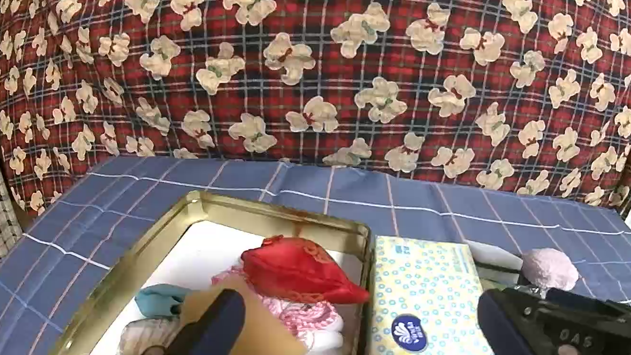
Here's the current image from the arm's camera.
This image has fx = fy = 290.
Which direction, right or left, gets the red pouch over to the gold tin tray located at (125,261)?
left
Keeping the blue-dotted tissue pack where it is, which way must the red pouch be moved to reach it, right or left?
right
Considering only width, is the red pouch narrow enough to pass between fingers opened to 6.8 cm? Yes or no?
Yes.
